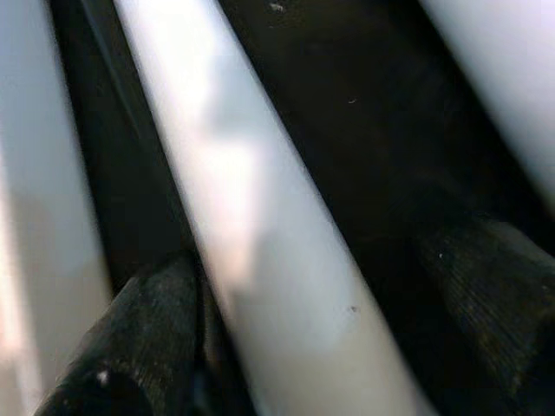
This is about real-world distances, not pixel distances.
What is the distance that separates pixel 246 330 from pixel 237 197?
0.03m

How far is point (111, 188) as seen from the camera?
106mm

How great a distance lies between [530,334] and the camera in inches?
2.41

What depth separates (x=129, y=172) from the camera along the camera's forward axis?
0.350 feet

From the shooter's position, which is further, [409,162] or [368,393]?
[409,162]

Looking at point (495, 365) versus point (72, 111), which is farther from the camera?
point (72, 111)

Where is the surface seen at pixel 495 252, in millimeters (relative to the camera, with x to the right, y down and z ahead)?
(43, 10, 69)

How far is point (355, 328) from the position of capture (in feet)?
0.28

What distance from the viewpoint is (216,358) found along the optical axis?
8.7cm

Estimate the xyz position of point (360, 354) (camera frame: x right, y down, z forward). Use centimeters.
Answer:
(2.0, 3.5, 8.2)

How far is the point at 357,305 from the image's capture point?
0.279ft

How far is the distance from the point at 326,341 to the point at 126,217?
66mm

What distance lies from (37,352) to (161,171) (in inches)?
2.12

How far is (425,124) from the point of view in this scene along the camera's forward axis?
114 mm

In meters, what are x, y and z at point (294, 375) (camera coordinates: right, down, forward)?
(0.004, 0.039, 0.078)

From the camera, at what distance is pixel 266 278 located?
3.42 inches

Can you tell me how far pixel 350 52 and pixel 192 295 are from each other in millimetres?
97

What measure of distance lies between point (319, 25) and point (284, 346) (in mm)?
110

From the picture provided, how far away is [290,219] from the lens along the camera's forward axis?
3.47 inches

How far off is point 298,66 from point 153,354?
0.10 metres
